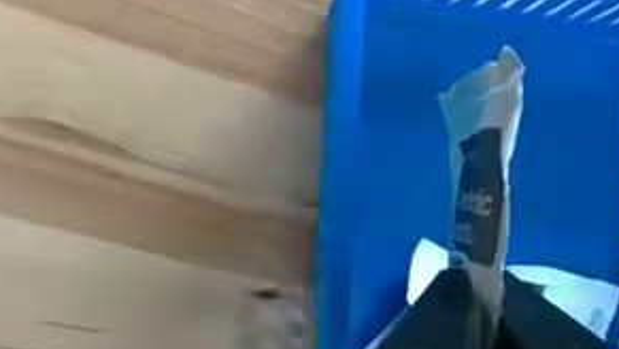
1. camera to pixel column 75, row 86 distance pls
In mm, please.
Approximately 160 millimeters.
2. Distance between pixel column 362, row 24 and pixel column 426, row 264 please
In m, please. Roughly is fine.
Approximately 0.08 meters.
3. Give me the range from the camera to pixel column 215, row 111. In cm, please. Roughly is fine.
Approximately 17 centimeters.
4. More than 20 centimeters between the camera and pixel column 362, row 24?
No.
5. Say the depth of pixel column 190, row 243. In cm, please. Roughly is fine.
Approximately 17 centimeters.
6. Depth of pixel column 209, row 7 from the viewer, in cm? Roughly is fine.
Approximately 17 centimeters.
